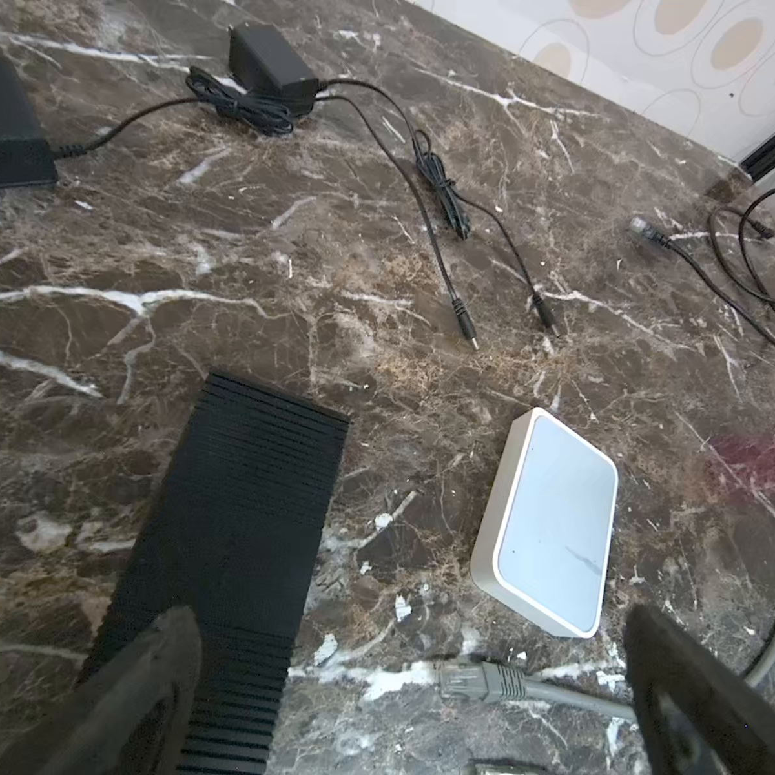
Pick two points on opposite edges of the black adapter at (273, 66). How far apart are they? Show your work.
Real size: about 4.0 cm
Opposite edges: (247, 89), (294, 50)
Apparent size = sqrt((294 - 247)^2 + (89 - 50)^2) = 61 px
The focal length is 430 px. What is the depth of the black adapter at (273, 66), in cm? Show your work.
Distance from the camera = focal length * real size / apparent size = 430 * 4.0 / 61 = 28.2 cm
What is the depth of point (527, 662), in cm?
22.8
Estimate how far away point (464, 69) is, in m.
0.432
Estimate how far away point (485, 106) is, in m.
0.423
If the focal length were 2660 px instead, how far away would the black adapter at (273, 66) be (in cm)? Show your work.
Distance from the camera = focal length * real size / apparent size = 2660 * 4.0 / 61 = 174.4 cm
